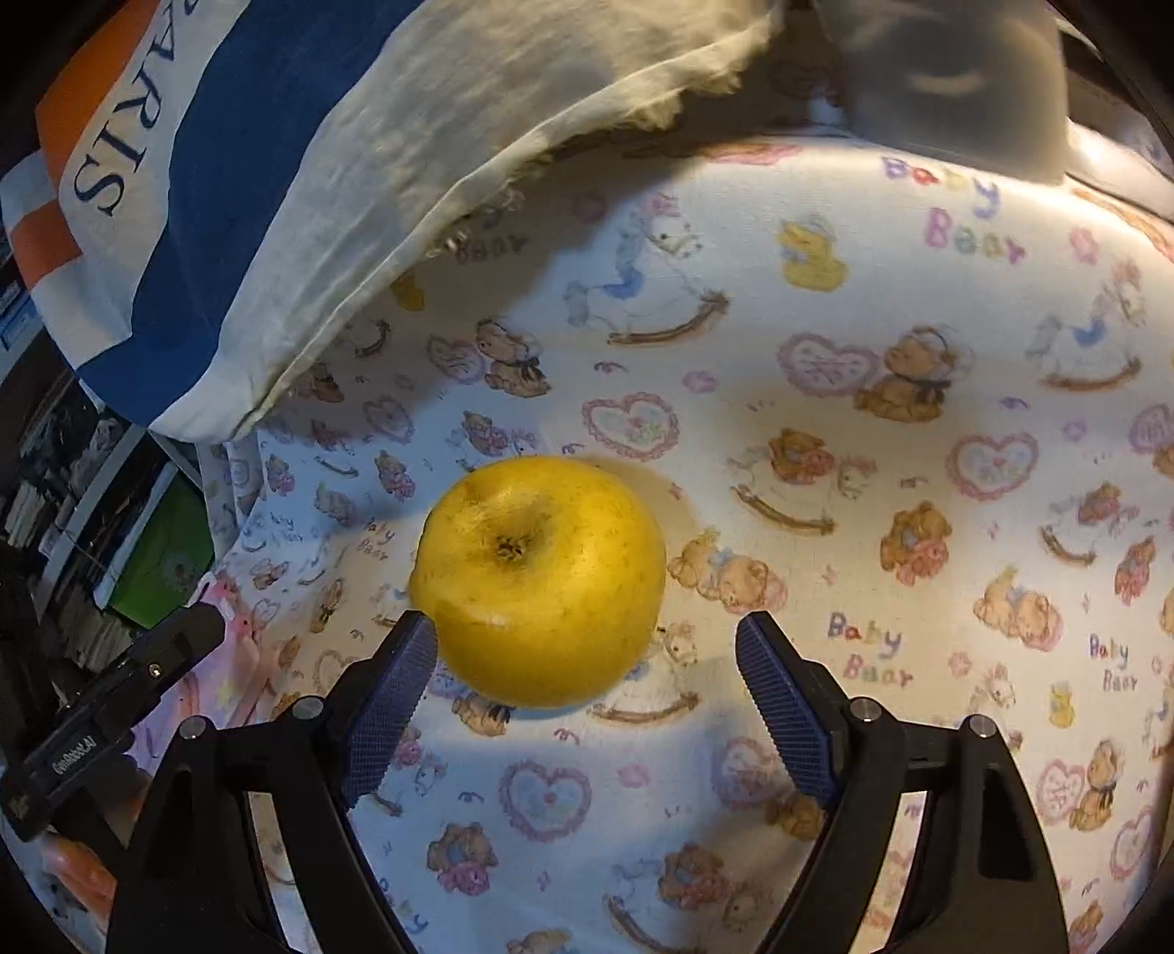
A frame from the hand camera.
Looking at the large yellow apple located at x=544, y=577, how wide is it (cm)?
The real width of the large yellow apple located at x=544, y=577 is roughly 7.9 cm.
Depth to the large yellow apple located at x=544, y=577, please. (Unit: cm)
The distance from the camera to the large yellow apple located at x=544, y=577 comes out to 12.1 cm.
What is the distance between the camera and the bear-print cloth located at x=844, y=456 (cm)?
The range from the camera to the bear-print cloth located at x=844, y=456 is 13.3 cm.
